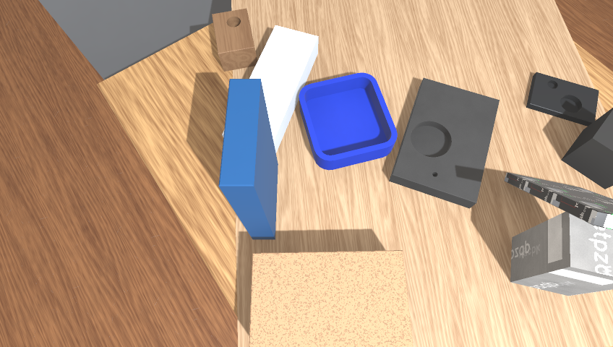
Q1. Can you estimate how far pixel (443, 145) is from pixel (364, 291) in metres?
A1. 0.194

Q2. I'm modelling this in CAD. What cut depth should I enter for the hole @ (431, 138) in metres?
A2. 0.010

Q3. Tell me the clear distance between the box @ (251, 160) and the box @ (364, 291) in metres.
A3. 0.023

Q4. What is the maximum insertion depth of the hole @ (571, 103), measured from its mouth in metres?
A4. 0.007

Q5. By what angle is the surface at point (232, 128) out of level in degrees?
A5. 0

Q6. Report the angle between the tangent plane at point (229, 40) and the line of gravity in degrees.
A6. 90

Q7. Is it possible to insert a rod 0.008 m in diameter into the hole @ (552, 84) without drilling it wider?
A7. yes

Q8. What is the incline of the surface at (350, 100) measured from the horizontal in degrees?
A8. 0

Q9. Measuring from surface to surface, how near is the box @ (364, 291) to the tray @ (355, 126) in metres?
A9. 0.100

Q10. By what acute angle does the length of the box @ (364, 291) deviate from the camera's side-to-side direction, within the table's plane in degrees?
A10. 1

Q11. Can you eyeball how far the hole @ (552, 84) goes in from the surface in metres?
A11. 0.005

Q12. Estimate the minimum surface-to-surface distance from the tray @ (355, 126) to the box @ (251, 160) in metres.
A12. 0.041

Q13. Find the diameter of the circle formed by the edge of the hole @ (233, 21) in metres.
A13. 0.017

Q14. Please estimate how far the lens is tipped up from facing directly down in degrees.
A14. 23

